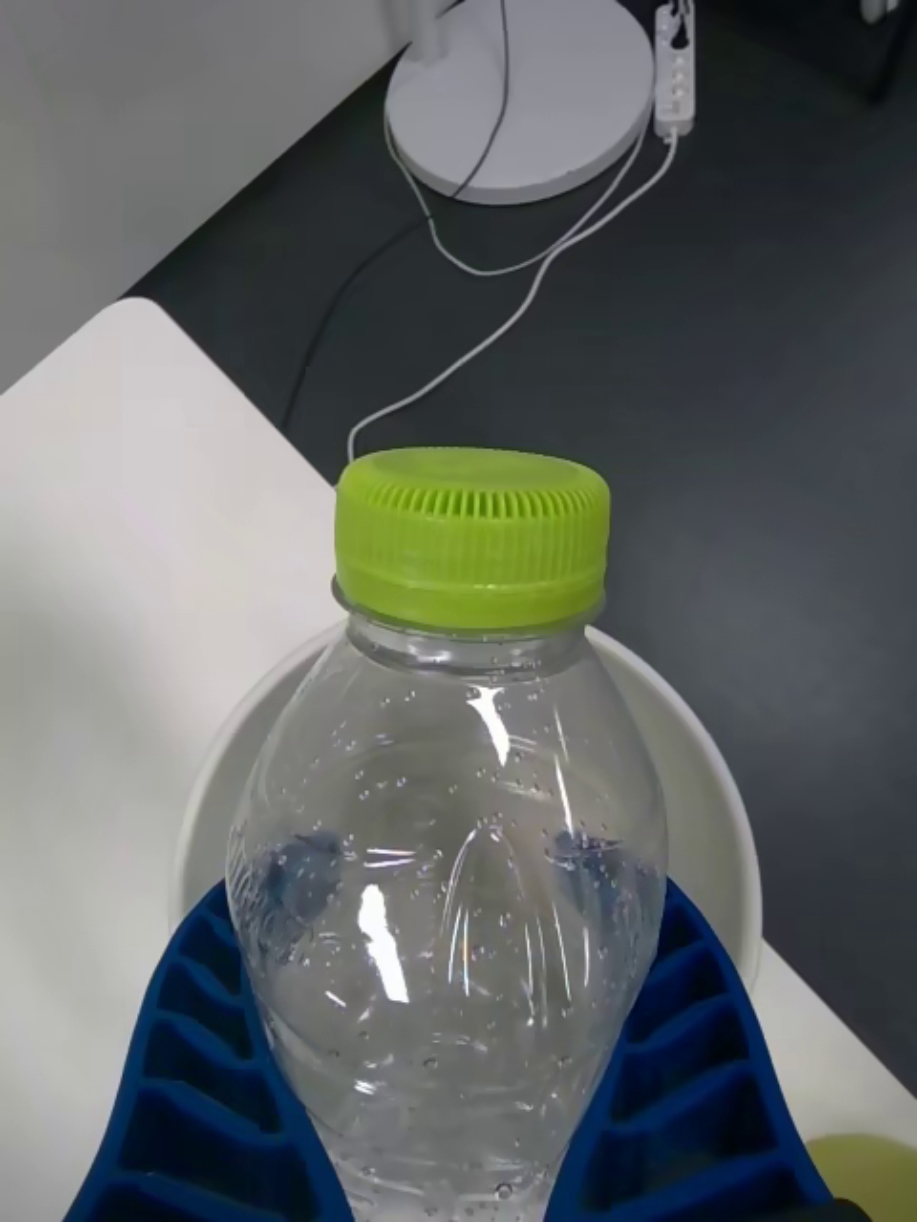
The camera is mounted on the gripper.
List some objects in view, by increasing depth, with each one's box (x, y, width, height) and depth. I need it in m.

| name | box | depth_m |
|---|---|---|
| white bowl | [170, 628, 592, 361] | 0.263 |
| white power strip | [655, 0, 40, 139] | 1.580 |
| white round lamp base | [386, 0, 267, 204] | 1.585 |

